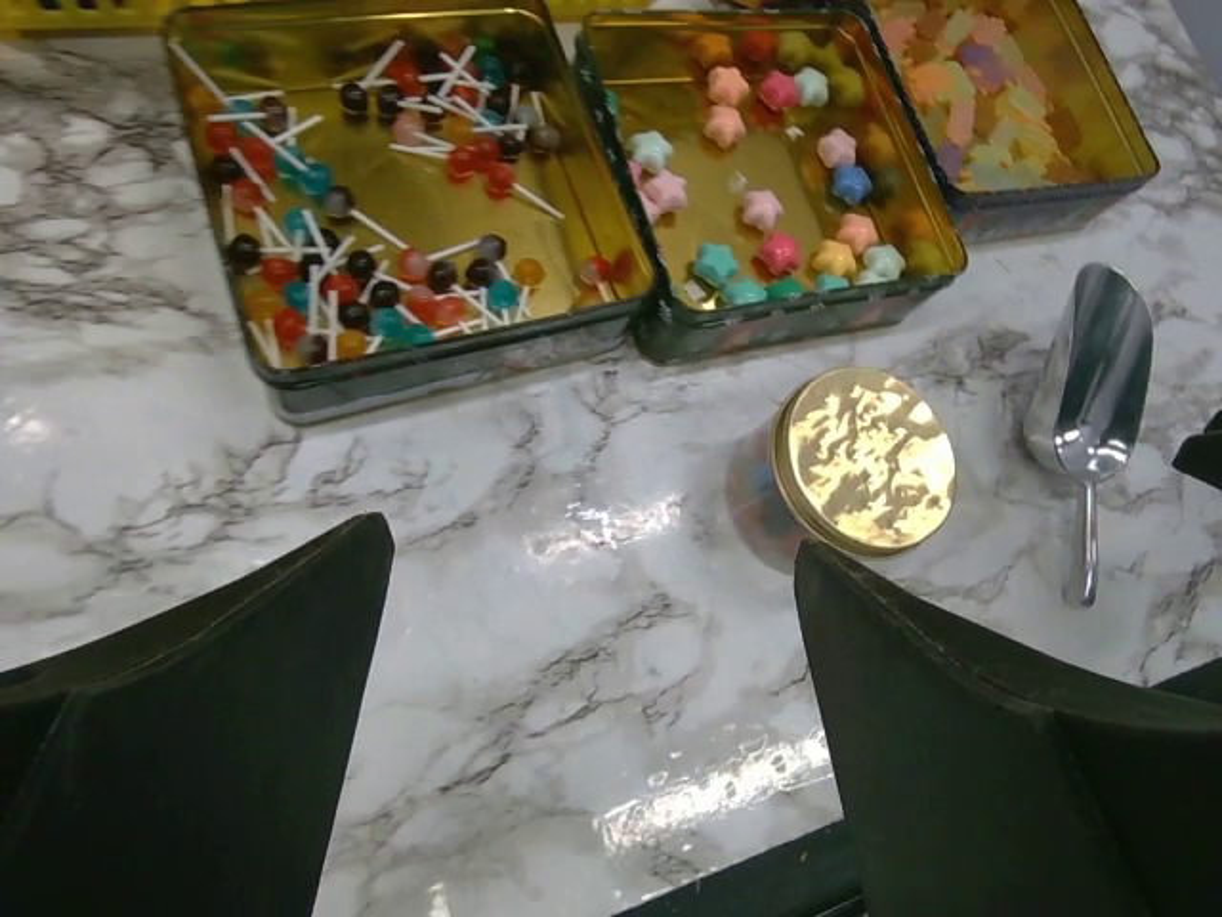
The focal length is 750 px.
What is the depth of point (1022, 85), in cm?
50.2
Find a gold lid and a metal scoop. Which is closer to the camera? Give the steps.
Gold lid: pixel (863, 457), depth ≈ 31.4 cm
Metal scoop: pixel (1083, 419), depth ≈ 38.9 cm
Depths: 31.4 < 38.9
Closer to the camera: gold lid
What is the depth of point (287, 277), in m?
0.324
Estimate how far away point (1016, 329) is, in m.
0.449
